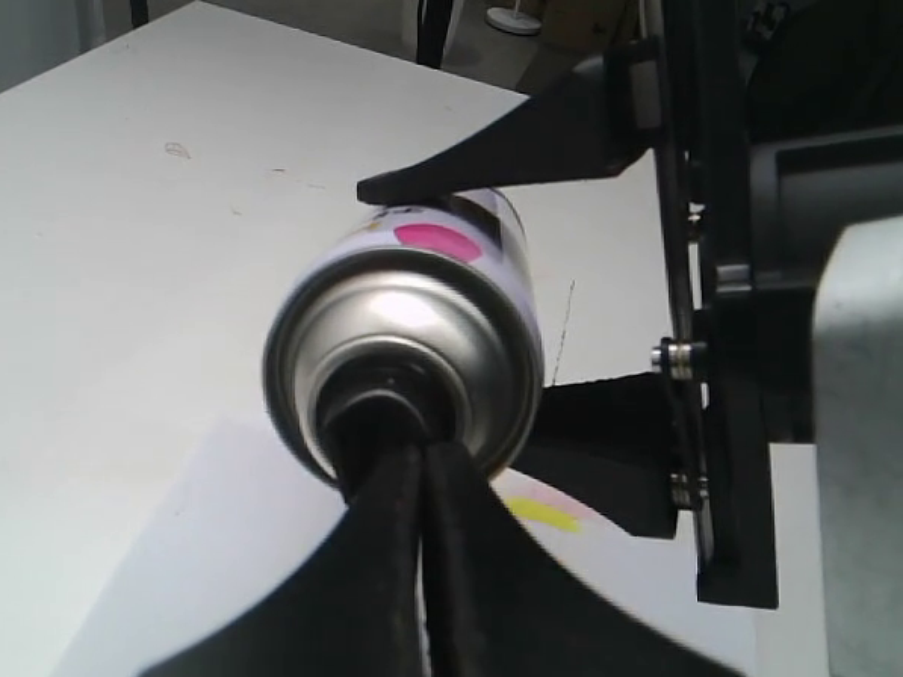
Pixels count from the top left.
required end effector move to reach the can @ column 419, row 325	Left 0.001 m, up 0.020 m, forward 0.038 m
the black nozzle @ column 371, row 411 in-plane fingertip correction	Left 0.010 m, up 0.011 m
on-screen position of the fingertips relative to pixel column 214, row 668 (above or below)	Above
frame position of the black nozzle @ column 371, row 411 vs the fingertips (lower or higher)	Higher
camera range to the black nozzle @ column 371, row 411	0.133 m
